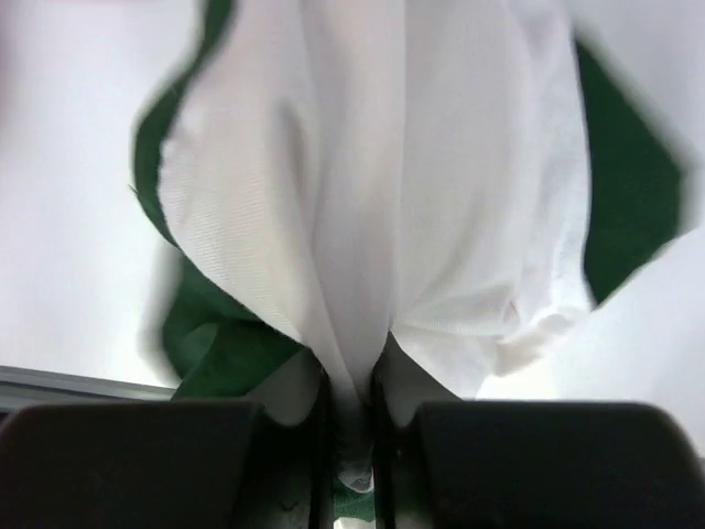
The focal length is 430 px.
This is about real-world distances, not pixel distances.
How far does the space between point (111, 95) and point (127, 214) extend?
0.231 ft

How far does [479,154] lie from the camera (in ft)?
0.68

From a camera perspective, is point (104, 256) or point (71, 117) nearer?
point (71, 117)

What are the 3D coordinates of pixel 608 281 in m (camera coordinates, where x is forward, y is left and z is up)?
(0.249, -0.147, -0.007)

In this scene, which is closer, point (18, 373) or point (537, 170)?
point (537, 170)

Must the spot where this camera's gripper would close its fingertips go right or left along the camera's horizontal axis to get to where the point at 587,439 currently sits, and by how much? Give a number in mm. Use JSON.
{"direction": "right", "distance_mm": 19}

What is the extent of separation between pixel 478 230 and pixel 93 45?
0.737 ft

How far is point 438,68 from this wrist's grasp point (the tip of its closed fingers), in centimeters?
12.6

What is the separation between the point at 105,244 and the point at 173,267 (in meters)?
0.05

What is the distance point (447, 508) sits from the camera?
3.2 centimetres

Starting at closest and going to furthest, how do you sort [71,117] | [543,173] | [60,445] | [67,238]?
1. [60,445]
2. [543,173]
3. [71,117]
4. [67,238]

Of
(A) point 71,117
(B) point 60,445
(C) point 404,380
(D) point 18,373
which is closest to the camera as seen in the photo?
(B) point 60,445

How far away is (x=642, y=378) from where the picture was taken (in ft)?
0.90

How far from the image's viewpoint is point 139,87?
0.768 feet

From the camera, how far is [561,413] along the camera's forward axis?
3.3 cm

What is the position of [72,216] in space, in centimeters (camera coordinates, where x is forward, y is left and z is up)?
(27.5, 18.3, 3.4)

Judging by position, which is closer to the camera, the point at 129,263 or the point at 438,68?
the point at 438,68

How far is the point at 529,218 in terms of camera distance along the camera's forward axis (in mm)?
220

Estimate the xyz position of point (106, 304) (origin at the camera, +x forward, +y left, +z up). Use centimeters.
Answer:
(30.3, 17.7, -2.5)

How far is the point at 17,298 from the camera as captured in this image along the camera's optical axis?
310 mm

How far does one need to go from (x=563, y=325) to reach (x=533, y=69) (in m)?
0.15

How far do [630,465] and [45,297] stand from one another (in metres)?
0.37

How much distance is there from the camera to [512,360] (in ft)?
0.89

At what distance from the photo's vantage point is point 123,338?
1.032 feet

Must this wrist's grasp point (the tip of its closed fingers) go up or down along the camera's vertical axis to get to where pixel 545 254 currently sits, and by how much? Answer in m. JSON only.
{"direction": "up", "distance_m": 0.028}

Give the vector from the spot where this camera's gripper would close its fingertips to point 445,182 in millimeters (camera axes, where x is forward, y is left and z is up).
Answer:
(56, -44, 61)

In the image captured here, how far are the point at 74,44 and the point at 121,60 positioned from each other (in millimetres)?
26
